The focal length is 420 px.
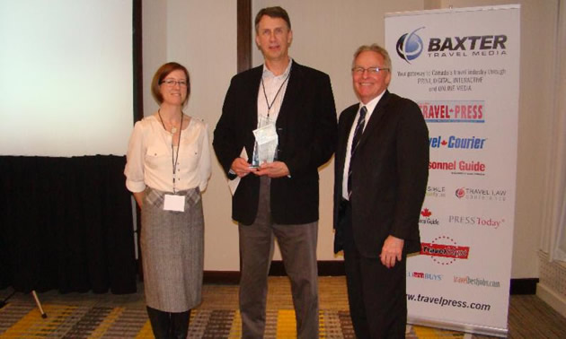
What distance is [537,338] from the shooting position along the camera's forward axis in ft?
8.66

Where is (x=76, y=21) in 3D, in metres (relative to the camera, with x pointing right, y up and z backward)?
(-1.56, 1.13, -3.18)

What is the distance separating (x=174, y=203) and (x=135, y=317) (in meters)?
1.34

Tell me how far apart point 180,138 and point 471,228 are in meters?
1.80

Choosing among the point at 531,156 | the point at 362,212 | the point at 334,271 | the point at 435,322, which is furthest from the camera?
the point at 334,271

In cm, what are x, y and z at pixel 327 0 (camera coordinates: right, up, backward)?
(38, 147, -363)

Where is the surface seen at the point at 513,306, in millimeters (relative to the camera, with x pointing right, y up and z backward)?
(1710, -1016, -3109)

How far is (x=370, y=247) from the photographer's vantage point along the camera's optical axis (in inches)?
71.2

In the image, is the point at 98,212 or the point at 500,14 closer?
the point at 500,14

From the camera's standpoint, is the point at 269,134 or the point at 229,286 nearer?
the point at 269,134

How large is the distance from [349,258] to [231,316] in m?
1.38

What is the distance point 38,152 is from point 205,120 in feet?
4.28

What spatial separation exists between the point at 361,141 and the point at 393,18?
113 centimetres

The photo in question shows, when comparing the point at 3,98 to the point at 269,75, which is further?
the point at 3,98

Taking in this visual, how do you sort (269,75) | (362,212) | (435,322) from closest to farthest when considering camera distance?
(362,212)
(269,75)
(435,322)

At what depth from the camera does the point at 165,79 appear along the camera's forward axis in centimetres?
208

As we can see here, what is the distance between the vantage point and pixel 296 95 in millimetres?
2068

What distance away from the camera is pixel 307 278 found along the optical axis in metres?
2.08

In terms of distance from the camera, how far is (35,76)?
10.4ft

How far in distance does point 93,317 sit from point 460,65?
2.94 metres

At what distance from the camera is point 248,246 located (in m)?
2.14

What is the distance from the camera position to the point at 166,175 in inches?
82.3

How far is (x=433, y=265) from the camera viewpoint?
2652mm
